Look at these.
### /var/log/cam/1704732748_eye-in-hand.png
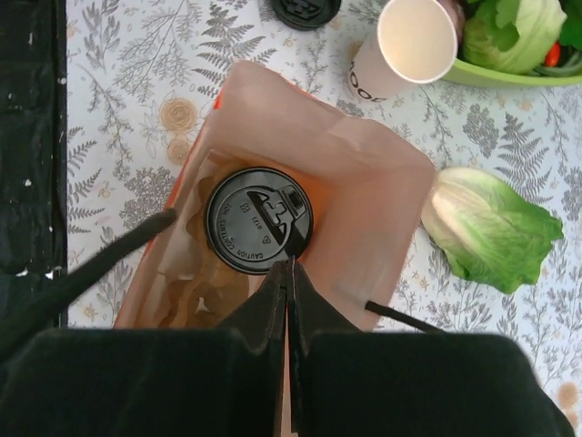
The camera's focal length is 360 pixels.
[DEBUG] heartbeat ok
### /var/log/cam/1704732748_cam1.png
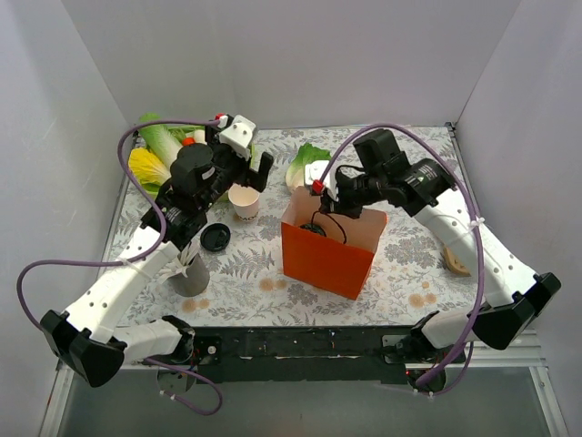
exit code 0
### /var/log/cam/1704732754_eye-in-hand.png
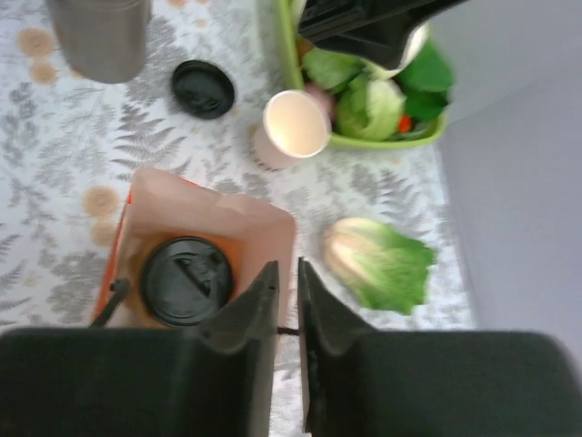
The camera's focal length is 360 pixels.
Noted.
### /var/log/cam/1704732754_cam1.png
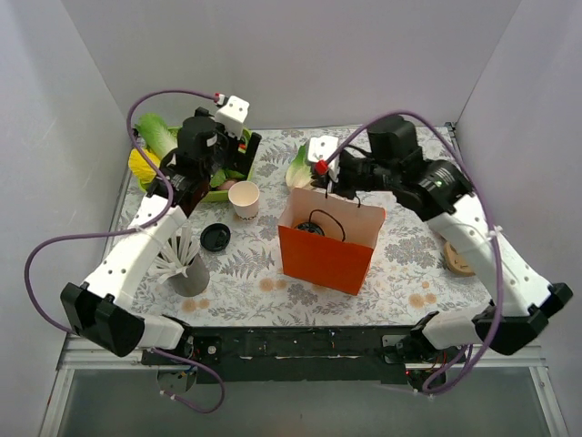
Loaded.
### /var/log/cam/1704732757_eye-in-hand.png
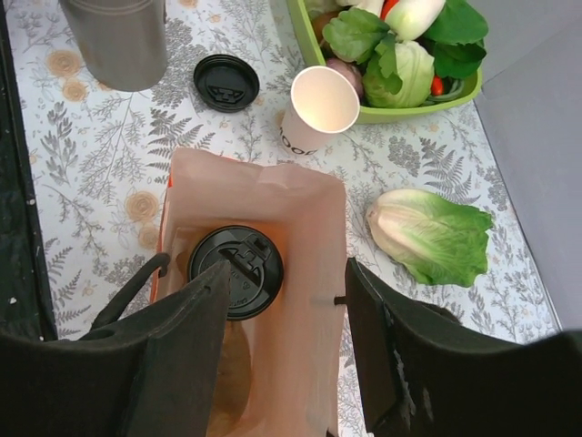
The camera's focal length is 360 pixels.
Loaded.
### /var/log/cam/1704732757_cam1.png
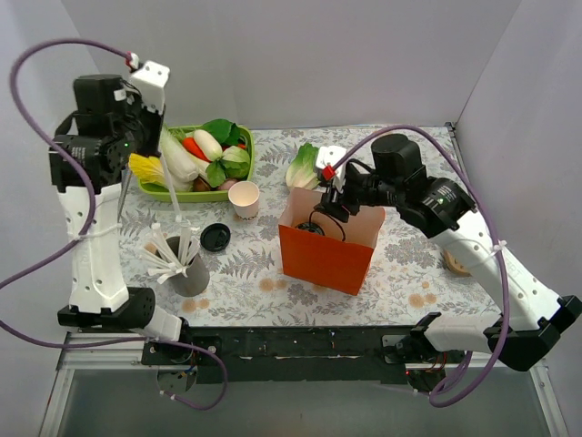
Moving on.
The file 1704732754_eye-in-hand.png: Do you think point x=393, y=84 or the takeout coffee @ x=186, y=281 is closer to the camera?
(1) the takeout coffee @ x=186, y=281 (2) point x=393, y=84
1

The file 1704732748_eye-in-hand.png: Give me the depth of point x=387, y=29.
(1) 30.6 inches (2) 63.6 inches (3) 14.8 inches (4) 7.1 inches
3

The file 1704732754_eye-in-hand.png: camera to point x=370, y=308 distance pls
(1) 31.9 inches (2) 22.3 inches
2

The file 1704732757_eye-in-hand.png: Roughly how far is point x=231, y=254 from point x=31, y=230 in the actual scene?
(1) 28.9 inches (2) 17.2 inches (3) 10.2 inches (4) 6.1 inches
3

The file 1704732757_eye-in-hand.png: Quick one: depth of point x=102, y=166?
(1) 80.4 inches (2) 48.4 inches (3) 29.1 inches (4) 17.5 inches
4

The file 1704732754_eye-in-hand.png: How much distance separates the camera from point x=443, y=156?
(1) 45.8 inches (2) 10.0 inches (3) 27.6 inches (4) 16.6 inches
3

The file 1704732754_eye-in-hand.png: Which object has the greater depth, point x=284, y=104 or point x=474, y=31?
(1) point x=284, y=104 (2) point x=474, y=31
2

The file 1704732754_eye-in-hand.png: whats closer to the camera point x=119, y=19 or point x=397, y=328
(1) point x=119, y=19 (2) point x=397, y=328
1

